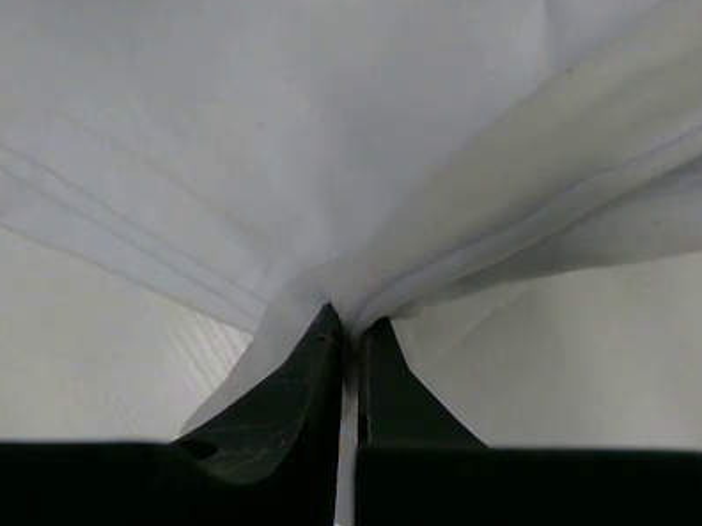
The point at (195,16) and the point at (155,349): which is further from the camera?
The point at (155,349).
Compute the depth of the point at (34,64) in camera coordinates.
Approximately 0.243 metres.
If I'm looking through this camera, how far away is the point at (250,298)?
Approximately 0.265 metres.
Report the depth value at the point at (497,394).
Approximately 0.283 metres.
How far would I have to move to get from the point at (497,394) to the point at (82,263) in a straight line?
Approximately 0.171 metres.
